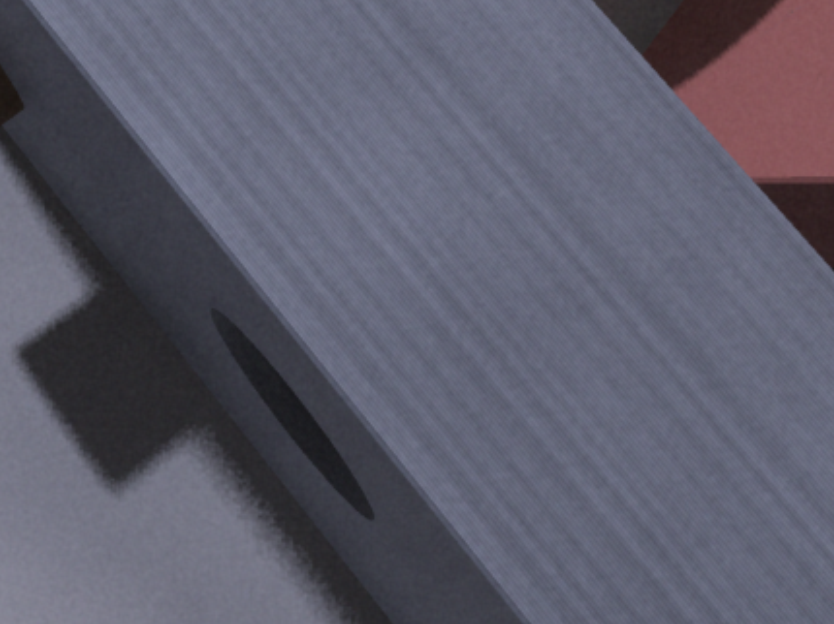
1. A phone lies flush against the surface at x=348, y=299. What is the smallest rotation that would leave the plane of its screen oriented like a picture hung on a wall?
90°
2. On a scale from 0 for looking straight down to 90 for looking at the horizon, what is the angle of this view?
14°
